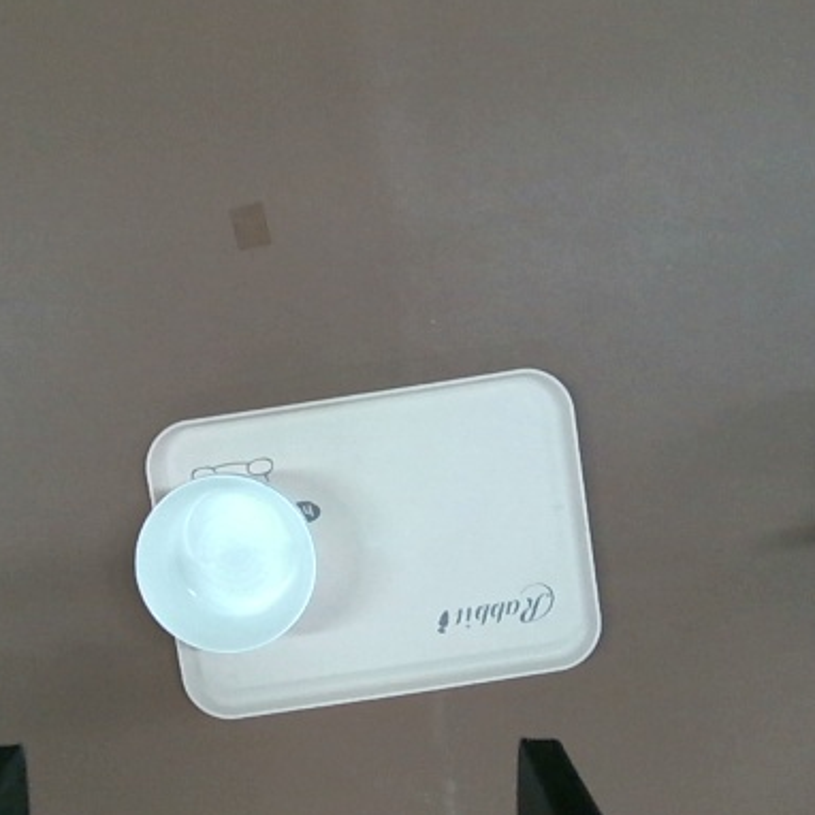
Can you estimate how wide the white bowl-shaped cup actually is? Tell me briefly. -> It measures about 119mm.
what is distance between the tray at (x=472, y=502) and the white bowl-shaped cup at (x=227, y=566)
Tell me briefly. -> I'd say 181mm.
